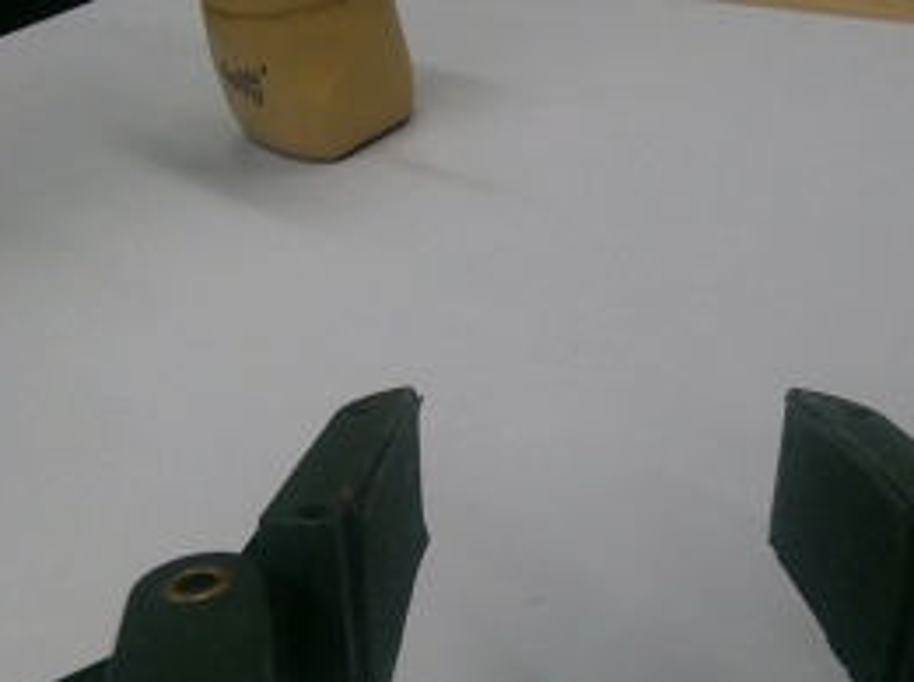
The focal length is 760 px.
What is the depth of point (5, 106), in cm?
39.8
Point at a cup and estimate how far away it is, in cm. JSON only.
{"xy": [309, 82], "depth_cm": 28.6}
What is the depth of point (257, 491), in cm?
19.1
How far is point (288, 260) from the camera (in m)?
0.263
